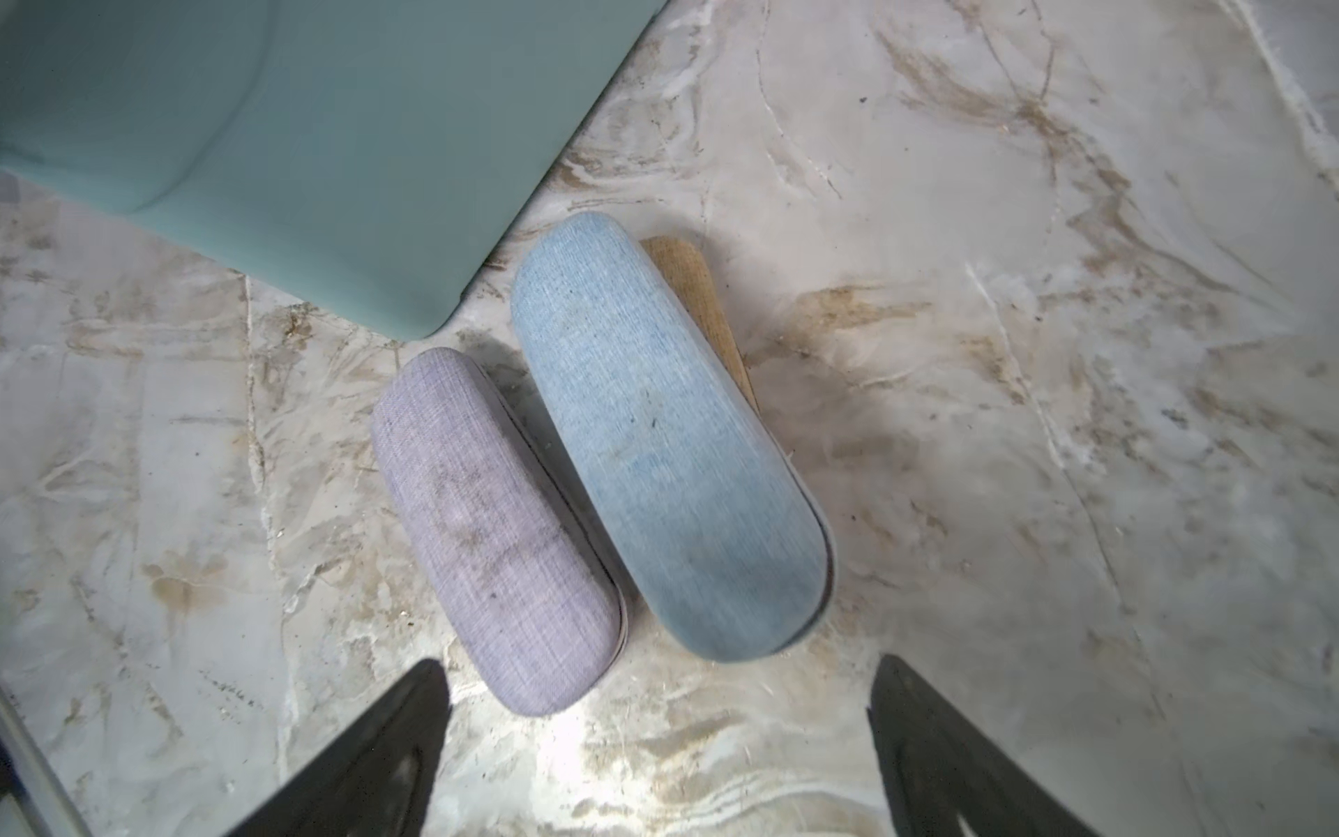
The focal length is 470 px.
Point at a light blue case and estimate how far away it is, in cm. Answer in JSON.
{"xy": [704, 503], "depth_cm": 13.9}
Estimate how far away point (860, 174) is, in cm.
22.6
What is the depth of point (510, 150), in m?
0.229
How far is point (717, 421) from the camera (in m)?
0.142
